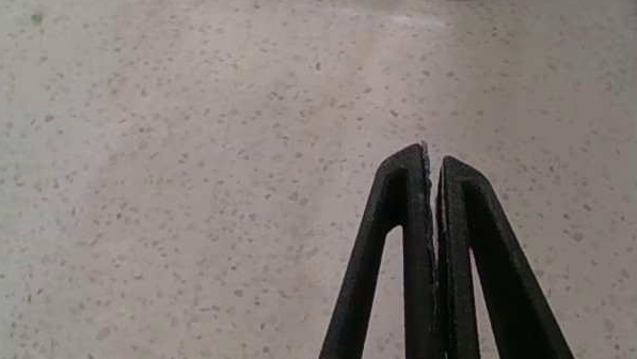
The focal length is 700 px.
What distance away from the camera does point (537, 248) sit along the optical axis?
27.8cm

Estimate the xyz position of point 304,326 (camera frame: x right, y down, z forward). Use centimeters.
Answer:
(-0.5, 5.7, 26.7)

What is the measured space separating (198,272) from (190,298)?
11 mm

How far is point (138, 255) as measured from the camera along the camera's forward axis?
28.5 centimetres

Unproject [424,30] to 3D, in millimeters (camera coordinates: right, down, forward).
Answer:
(52, -72, 334)

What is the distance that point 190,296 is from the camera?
275 mm

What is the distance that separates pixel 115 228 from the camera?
0.955 feet

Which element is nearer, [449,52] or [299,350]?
[299,350]

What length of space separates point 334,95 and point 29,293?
0.153 metres

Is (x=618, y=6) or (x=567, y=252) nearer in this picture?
(x=567, y=252)

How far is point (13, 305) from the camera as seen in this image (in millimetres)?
279

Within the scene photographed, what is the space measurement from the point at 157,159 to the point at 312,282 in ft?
0.293

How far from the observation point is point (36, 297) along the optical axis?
0.280 metres

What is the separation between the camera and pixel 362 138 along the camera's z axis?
1.001 feet

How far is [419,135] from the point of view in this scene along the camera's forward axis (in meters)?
0.305

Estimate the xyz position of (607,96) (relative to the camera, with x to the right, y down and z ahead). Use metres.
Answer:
(0.133, -0.038, 0.310)

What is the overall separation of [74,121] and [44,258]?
66mm

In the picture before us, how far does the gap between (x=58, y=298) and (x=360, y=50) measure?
0.564 ft

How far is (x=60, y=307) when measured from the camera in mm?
278

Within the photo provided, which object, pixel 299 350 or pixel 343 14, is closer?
pixel 299 350

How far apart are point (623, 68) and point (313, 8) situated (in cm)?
15.1
